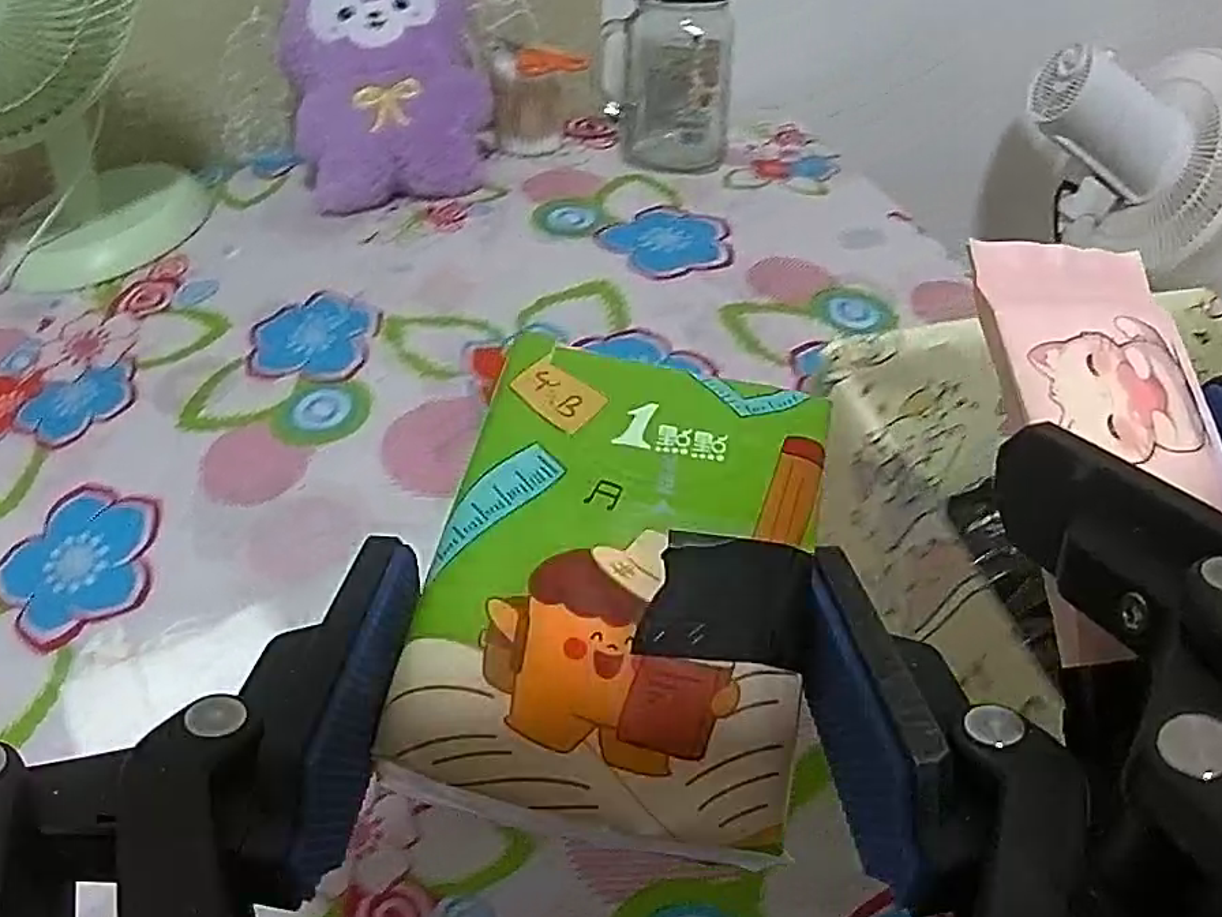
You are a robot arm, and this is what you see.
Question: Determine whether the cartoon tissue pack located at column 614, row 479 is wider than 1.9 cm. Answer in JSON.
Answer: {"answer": true}

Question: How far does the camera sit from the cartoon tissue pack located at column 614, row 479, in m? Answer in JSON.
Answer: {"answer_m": 0.116}

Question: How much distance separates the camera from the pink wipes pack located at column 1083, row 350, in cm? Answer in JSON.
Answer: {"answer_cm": 11.9}

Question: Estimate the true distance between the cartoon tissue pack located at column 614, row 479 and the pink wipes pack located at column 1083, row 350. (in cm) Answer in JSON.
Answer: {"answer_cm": 7.8}

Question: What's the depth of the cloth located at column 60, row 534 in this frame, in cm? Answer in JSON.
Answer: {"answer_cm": 31.2}

